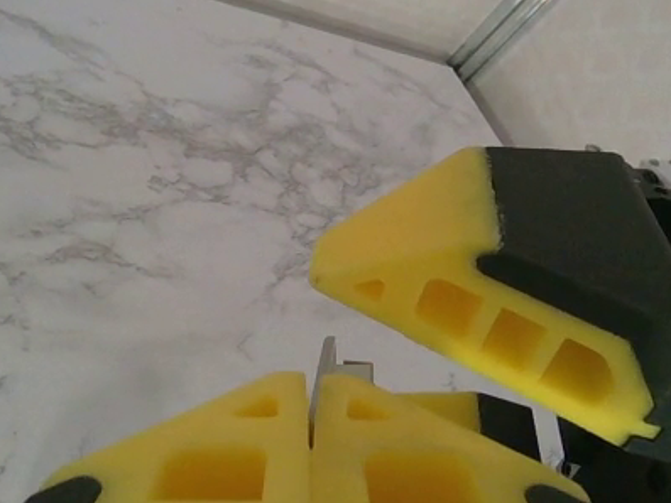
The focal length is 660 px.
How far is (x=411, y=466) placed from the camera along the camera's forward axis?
7.3cm

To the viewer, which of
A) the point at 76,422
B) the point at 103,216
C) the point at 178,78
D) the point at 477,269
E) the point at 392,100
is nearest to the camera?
the point at 477,269

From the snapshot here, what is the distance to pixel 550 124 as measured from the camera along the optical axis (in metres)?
0.741

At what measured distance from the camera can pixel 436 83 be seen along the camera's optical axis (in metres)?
0.702

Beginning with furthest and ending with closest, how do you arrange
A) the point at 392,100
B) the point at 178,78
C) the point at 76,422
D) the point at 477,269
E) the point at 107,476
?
1. the point at 392,100
2. the point at 178,78
3. the point at 76,422
4. the point at 477,269
5. the point at 107,476

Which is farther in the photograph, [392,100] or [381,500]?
[392,100]

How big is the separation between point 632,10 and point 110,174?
0.573 m

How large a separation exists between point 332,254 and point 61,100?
301 millimetres

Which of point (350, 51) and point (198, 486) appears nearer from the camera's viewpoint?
point (198, 486)

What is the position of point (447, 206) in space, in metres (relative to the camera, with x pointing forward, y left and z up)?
(0.115, -0.019, 0.008)

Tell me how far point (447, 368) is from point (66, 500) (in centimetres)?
39.3

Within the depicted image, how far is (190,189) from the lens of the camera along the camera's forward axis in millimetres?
389

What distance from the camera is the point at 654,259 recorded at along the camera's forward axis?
10.9 cm

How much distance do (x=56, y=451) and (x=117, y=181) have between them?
0.153 meters

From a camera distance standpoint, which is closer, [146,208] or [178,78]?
[146,208]

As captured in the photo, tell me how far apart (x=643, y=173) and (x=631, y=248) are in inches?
1.77

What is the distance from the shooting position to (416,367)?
421 millimetres

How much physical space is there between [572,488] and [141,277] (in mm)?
293

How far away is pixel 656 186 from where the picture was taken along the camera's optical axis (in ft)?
0.472

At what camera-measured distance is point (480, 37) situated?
2.567 feet

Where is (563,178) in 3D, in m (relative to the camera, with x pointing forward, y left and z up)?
(0.126, -0.043, 0.014)

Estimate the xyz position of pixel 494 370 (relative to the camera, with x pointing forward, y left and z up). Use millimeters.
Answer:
(113, -26, -20)

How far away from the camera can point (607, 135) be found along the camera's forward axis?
0.693m
